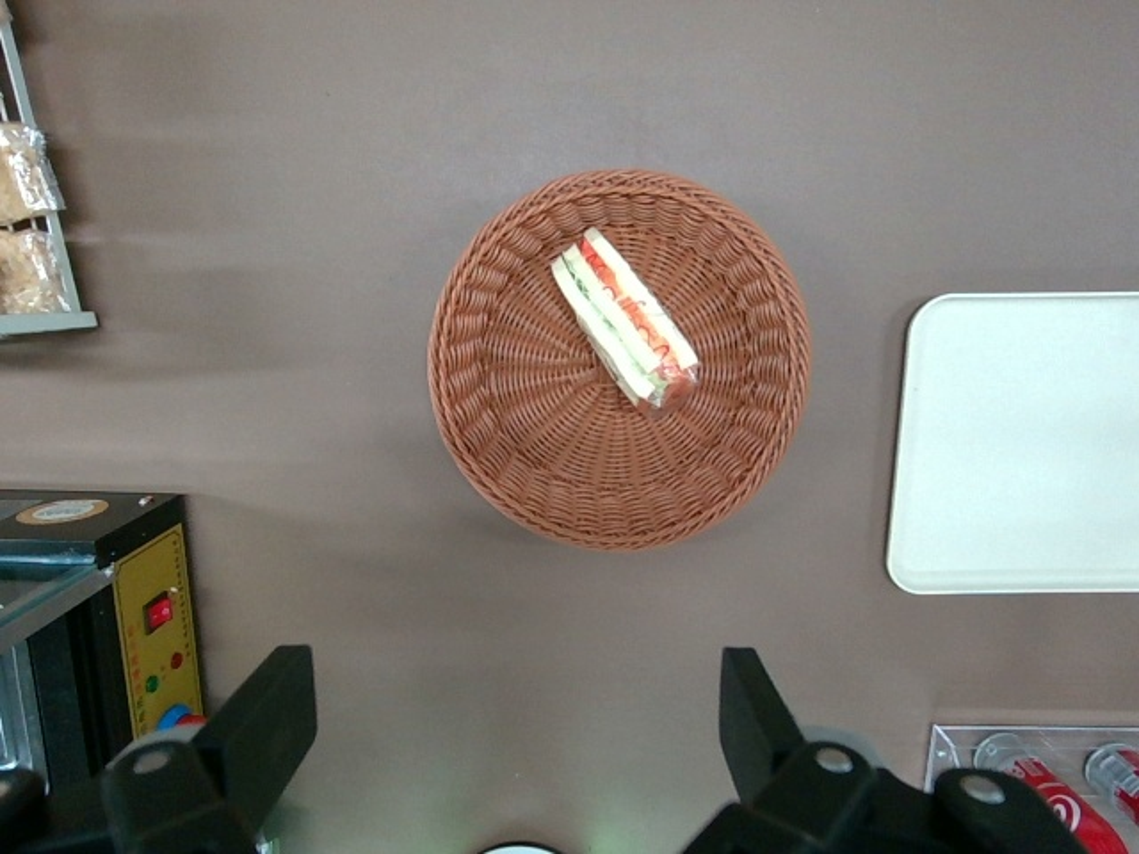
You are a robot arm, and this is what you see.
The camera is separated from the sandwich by 47.9 centimeters.
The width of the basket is 29.1 centimeters.
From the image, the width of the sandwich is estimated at 5.3 centimeters.
